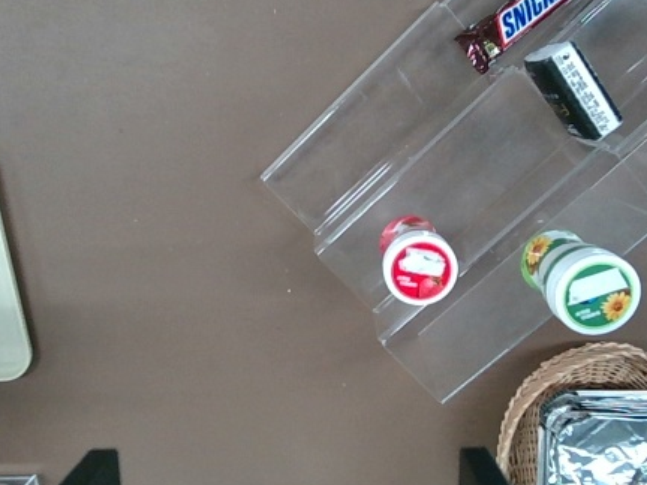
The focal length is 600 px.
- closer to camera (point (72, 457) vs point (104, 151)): Point (104, 151).
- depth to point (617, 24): 0.538 metres.
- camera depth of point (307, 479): 0.678 metres.
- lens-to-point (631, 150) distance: 0.497 metres.
